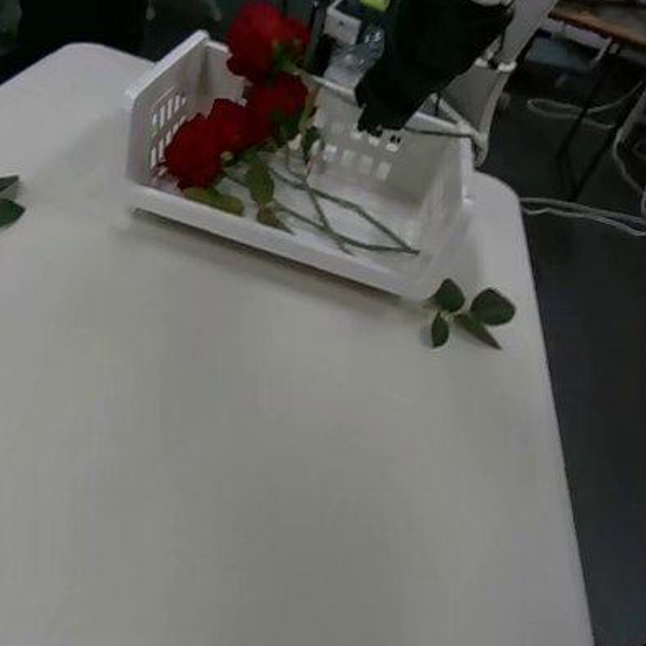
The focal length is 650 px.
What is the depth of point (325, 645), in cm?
41.1
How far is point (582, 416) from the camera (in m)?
1.802
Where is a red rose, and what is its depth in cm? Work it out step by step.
Location: (280, 106)
Edges: (270, 134), (282, 74)
Apparent size = sqrt((282 - 270)^2 + (134 - 74)^2) = 61 px
True size: about 7.1 cm
Depth = focal length * true size / apparent size = 650 * 7.1 / 61 = 75.7 cm
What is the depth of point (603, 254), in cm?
255.1
